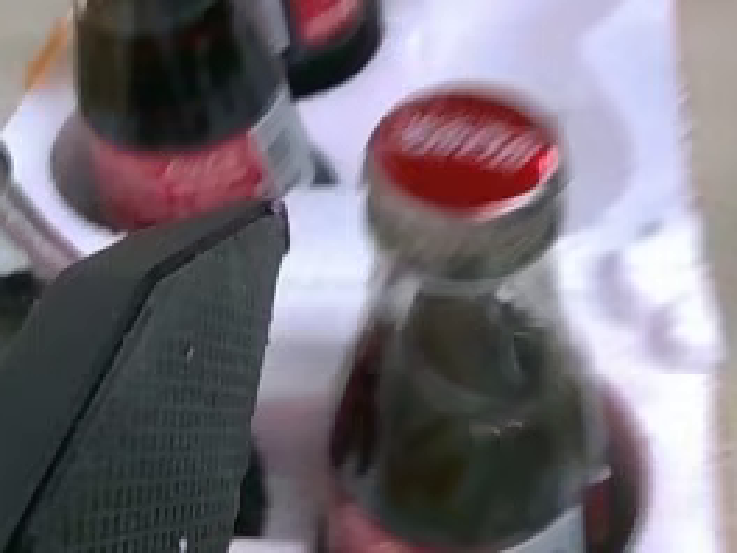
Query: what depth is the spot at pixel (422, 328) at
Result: About 16.5 centimetres.
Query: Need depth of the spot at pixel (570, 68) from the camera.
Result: 29.5 centimetres or so.
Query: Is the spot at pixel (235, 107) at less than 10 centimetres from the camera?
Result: No.
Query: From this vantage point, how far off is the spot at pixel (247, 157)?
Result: Around 26.4 centimetres.
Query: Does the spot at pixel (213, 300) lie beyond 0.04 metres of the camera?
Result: Yes.
